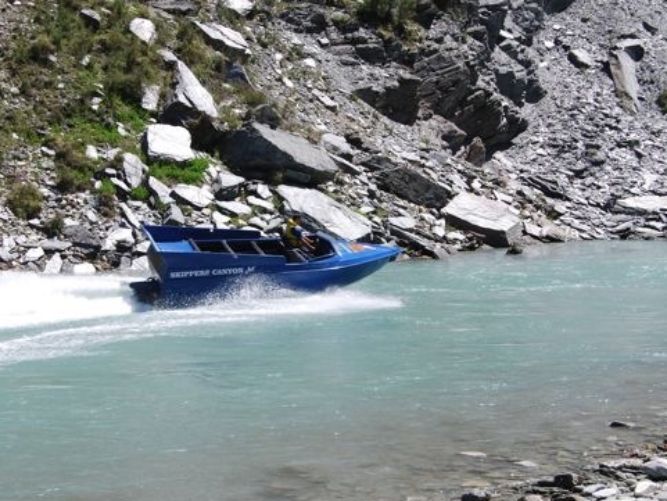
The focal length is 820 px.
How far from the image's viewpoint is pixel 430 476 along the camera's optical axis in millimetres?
7755

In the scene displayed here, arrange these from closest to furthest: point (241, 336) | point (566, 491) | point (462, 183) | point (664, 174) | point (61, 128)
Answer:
point (566, 491)
point (241, 336)
point (61, 128)
point (462, 183)
point (664, 174)

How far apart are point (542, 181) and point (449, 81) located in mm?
6235

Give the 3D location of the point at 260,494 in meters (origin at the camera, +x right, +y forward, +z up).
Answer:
(-0.66, 7.29, -2.18)

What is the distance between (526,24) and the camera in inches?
1815

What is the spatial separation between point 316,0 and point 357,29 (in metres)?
2.89

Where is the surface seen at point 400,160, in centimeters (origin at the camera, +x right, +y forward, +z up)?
(252, 3125, 343)

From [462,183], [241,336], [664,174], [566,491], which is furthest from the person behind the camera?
[664,174]

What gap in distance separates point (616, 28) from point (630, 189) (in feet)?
51.0

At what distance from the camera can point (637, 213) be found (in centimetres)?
3543

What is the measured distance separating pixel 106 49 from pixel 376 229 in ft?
37.4

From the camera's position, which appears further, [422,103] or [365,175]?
[422,103]

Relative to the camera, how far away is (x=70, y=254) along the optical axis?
70.5 ft

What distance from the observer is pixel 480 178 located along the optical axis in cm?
3401

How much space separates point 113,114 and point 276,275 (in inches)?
458

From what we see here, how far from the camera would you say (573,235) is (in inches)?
1299

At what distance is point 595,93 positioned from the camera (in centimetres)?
4400

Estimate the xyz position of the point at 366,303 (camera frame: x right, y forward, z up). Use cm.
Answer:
(72, 1795, -115)

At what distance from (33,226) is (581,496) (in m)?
18.3

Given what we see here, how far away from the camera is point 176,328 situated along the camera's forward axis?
14.9 metres

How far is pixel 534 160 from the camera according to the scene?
3890cm

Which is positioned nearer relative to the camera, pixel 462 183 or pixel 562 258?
pixel 562 258

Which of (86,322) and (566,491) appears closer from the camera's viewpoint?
(566,491)
